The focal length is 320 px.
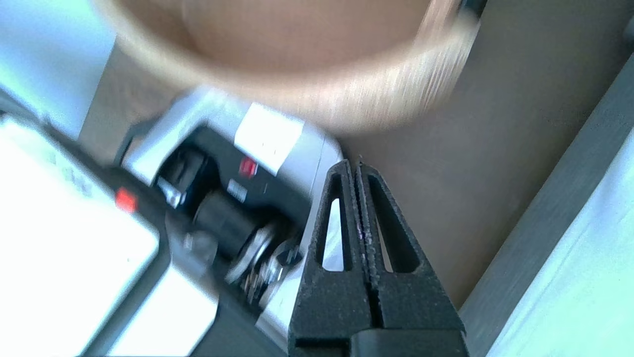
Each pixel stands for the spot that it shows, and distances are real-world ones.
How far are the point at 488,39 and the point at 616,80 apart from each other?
0.248m

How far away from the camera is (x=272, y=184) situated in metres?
0.598

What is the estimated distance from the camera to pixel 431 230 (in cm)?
72.5

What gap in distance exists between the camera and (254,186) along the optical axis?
1.995ft

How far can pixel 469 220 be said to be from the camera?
2.303 feet

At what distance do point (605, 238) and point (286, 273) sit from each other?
1.179 ft

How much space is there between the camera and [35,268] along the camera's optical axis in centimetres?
26.5

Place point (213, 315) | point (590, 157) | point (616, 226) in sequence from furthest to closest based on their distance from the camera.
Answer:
1. point (590, 157)
2. point (616, 226)
3. point (213, 315)

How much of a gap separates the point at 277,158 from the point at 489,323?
435 mm

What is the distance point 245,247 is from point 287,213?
0.485 feet

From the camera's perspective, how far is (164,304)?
0.846 feet

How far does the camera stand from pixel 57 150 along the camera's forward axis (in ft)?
0.997

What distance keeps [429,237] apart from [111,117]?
1.022 meters

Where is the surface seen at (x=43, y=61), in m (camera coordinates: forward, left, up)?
(0.865, 0.762, 0.332)

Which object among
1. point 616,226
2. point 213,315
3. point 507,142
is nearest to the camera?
point 213,315

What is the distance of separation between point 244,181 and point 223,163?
5.9 cm

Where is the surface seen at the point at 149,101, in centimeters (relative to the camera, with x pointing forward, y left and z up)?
(97.5, 52.6, 24.7)

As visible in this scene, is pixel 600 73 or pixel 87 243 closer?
pixel 87 243

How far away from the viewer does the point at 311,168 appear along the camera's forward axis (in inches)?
22.81

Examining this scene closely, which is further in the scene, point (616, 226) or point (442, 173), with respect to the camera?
point (442, 173)

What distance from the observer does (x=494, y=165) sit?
0.687m

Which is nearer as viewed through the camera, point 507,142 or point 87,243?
point 87,243

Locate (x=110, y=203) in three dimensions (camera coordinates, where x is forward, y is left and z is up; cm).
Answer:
(28.6, 18.9, -2.0)
